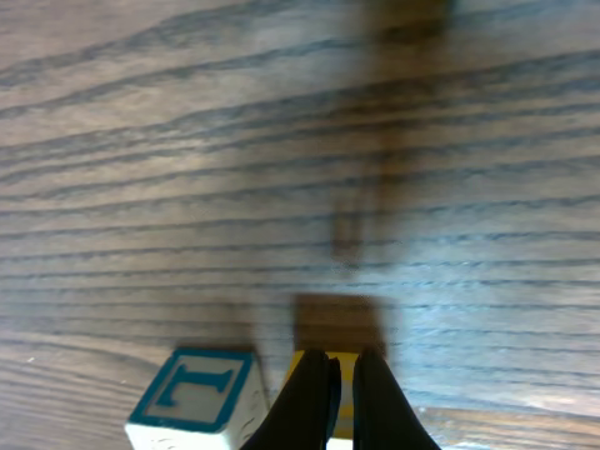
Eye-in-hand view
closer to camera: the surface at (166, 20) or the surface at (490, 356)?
the surface at (166, 20)
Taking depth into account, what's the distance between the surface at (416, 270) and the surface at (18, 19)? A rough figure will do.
~116mm
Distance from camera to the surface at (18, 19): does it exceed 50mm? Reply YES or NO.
YES
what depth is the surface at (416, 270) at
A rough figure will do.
~107mm
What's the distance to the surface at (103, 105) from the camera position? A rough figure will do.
~107mm
